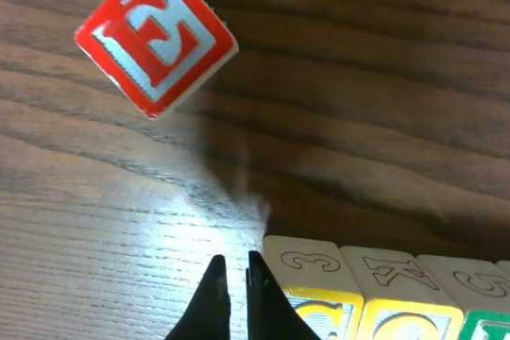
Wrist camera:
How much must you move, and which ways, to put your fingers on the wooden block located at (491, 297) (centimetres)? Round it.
right by 8, down by 1 and forward by 0

